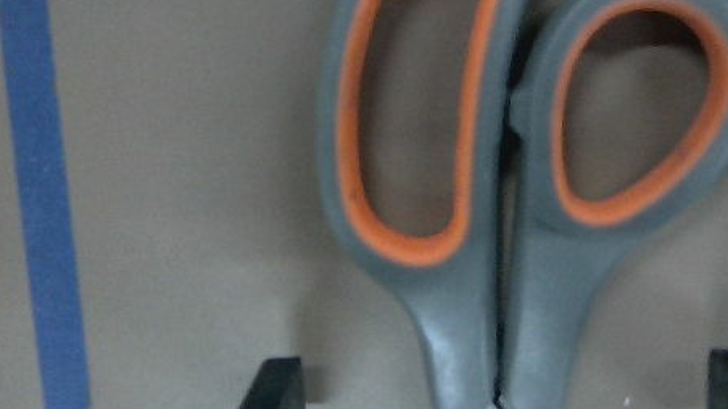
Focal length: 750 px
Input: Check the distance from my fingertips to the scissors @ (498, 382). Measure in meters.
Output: 0.017 meters.
